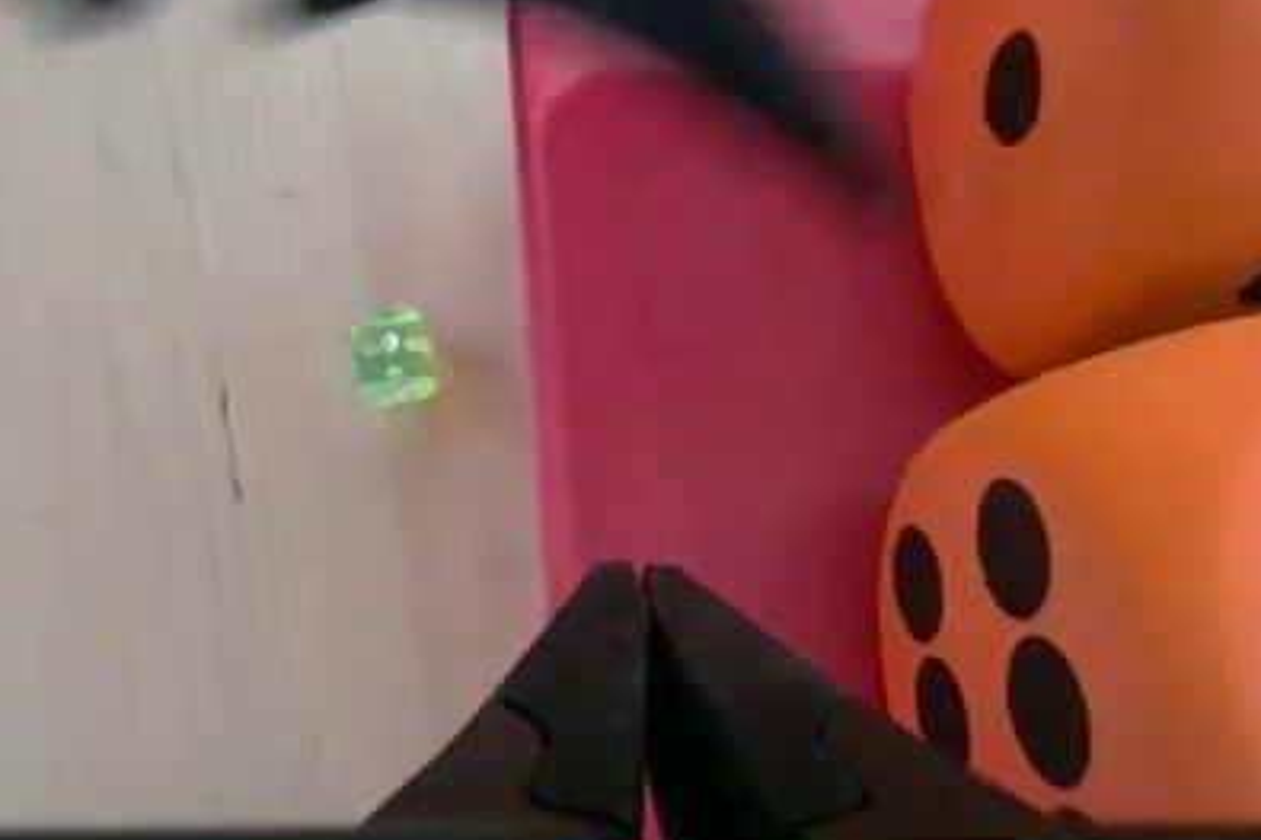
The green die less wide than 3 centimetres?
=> Yes
